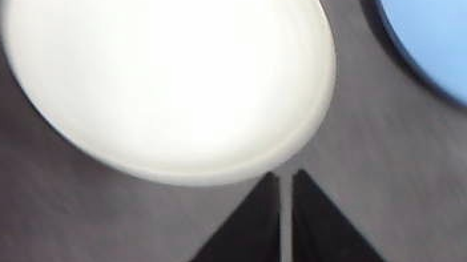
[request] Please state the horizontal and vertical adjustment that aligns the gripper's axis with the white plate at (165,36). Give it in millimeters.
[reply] left: 80 mm, down: 61 mm
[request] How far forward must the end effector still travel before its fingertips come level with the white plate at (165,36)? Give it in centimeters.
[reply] 26.4 cm
